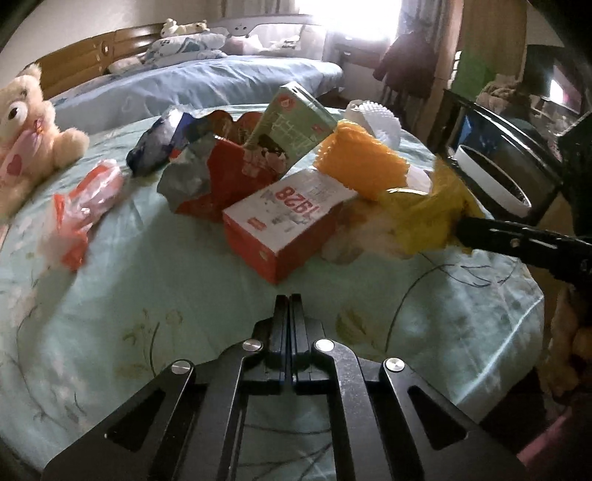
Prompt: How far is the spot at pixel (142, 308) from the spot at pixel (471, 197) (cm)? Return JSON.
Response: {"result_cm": 20.7}

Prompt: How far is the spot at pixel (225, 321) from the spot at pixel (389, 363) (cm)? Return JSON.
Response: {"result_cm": 8.7}

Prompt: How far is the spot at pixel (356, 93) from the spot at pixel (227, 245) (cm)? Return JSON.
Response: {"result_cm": 280.3}

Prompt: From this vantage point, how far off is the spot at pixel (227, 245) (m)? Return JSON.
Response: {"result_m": 0.153}

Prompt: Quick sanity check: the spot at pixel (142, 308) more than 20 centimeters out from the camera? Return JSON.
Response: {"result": false}

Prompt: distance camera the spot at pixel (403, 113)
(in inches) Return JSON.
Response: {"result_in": 76.8}

